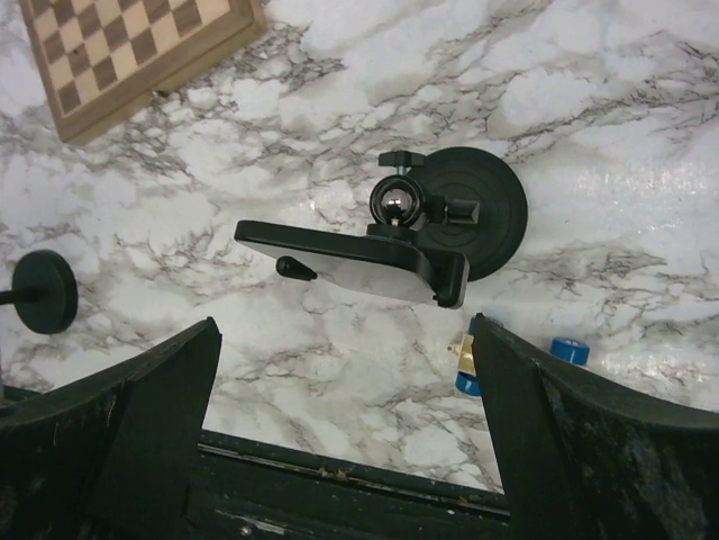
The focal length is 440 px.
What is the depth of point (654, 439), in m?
0.057
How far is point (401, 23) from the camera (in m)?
0.378
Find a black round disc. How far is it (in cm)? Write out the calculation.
Position in the image: (455, 173)
Edge pixels: (461, 147), (480, 278)
Size in the image = √((480 − 461)² + (278 − 147)²) = 132 px
Actual size ≈ 10.8 cm
Depth = focal length × actual size ÷ size in the image = 440 × 10.8 ÷ 132 = 36.0 cm
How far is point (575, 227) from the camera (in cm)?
34.3
